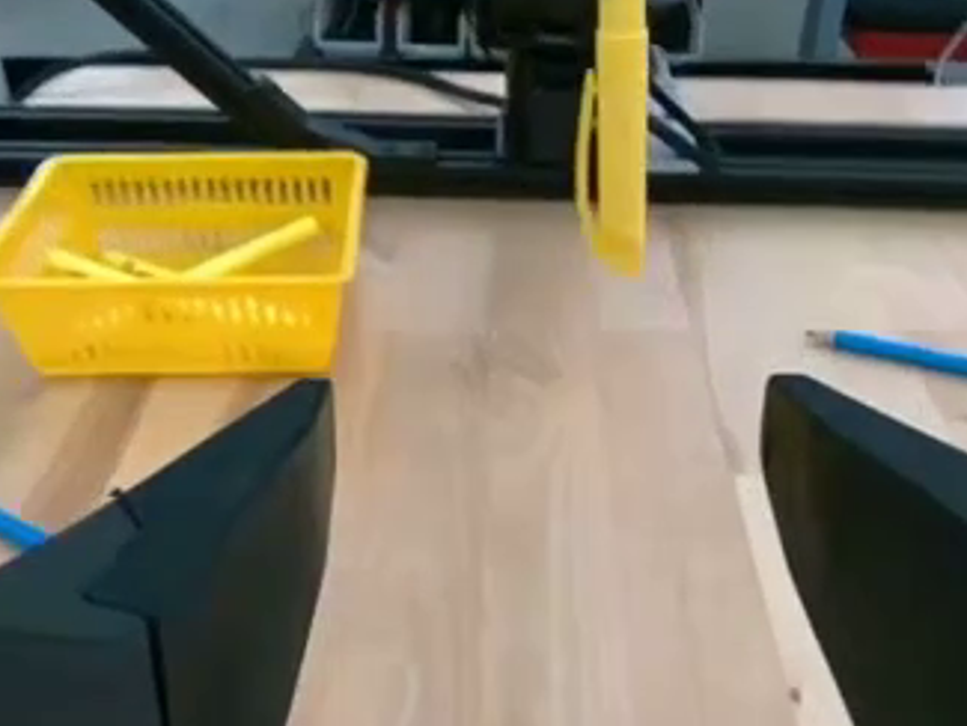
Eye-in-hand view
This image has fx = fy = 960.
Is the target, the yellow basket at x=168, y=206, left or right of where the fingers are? Left
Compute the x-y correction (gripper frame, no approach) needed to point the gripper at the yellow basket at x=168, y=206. Left: 15.6 cm, down: 9.3 cm
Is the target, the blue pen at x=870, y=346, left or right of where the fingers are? Right
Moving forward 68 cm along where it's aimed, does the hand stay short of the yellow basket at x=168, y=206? No
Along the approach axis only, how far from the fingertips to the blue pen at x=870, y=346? 28.6 cm
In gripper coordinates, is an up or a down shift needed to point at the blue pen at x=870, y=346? Down
